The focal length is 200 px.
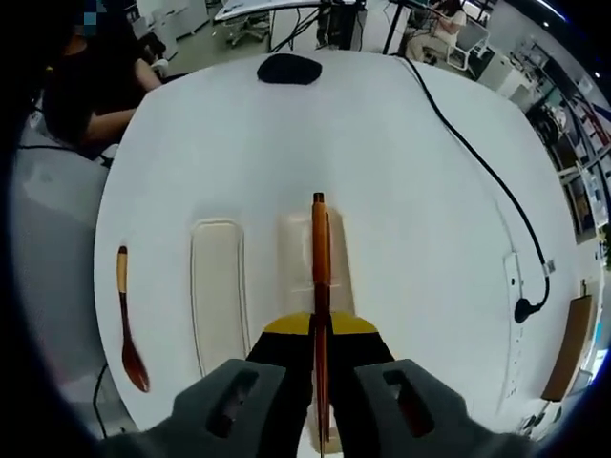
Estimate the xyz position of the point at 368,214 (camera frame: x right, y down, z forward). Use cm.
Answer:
(5.1, -0.8, 18.8)

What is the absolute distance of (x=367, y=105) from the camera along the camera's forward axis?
240 mm

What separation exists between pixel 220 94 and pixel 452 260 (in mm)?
384

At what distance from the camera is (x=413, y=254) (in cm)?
17.8

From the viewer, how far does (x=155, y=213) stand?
17.8 centimetres

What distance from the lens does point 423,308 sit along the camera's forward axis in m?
0.161

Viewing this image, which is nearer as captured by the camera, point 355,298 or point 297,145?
point 355,298

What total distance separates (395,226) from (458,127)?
9.36 inches

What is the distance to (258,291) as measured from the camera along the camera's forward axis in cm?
16.1

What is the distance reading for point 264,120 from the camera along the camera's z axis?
22.2cm

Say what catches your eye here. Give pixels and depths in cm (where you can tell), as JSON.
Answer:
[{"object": "seated person", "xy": [86, 95]}, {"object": "dark red spoon", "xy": [127, 329]}, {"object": "pale open cutlery case", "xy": [291, 250], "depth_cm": 17.0}, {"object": "mouse", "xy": [289, 69], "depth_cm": 23.8}]

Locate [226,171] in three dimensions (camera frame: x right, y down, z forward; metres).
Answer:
(-0.095, -0.055, 0.197)

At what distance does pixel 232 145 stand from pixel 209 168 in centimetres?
3.8

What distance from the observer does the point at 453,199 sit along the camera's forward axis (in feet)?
0.656

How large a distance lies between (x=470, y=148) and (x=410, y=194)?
0.478ft

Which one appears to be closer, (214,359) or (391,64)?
(214,359)

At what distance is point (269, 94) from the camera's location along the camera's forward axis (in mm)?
240

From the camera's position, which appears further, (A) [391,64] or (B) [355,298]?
(A) [391,64]
